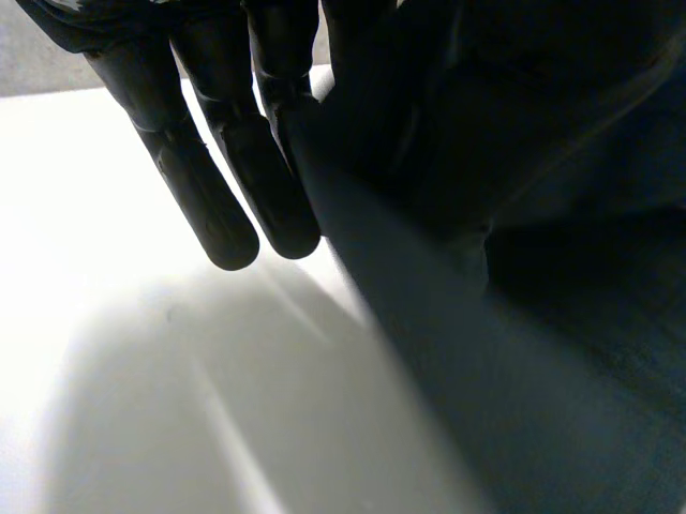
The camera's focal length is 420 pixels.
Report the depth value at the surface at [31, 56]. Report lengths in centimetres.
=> Roughly 51.0 cm.
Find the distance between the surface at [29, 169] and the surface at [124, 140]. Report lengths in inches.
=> 3.7 in or so.
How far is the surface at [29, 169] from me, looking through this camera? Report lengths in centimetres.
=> About 38.0 cm.
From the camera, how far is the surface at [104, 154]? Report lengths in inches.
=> It's roughly 16.4 in from the lens.
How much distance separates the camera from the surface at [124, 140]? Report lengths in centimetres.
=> Estimated at 44.2 cm.
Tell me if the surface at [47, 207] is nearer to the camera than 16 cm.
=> no
